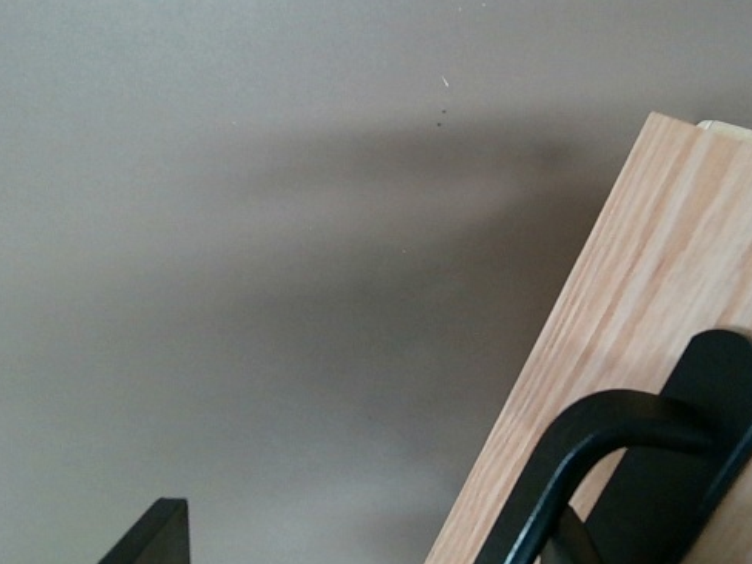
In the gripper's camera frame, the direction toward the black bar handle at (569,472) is up.
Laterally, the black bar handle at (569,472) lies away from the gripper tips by 1.9in right.
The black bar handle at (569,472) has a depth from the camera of 5.1in.
